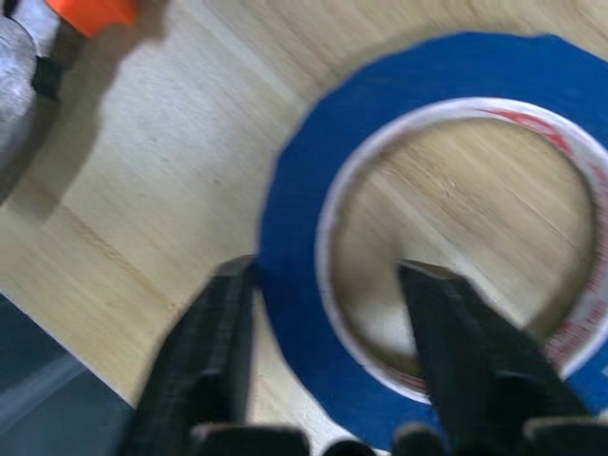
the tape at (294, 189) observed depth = 0.108 m.
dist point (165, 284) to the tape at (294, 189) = 0.051 m.
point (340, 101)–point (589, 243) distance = 0.084 m.
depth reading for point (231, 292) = 0.078 m.
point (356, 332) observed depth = 0.114 m.
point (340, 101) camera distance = 0.107 m.
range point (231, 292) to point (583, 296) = 0.103 m.
